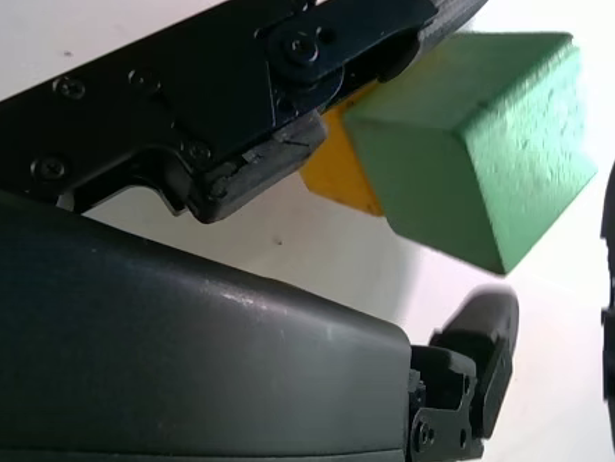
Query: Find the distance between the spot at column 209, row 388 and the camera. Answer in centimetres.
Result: The spot at column 209, row 388 sits about 6.7 centimetres away.
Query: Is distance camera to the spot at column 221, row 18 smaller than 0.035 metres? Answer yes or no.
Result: no
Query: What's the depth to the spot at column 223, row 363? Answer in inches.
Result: About 2.7 inches from the camera.
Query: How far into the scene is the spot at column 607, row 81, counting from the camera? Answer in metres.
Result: Its depth is about 0.380 metres.
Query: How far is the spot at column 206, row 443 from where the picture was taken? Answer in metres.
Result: I'd estimate 0.067 metres.
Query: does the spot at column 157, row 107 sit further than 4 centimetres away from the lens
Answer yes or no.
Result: yes
